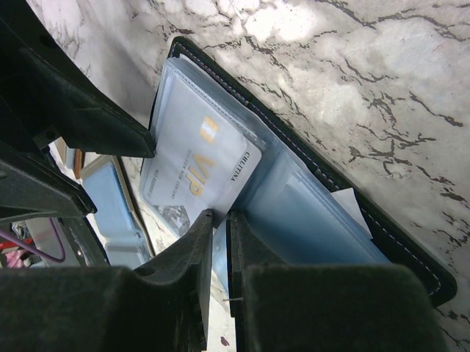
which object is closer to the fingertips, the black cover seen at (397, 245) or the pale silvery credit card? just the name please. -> pale silvery credit card
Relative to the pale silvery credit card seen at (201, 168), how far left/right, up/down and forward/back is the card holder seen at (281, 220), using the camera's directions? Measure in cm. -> 3.6 right, 2.3 down, 1.5 back
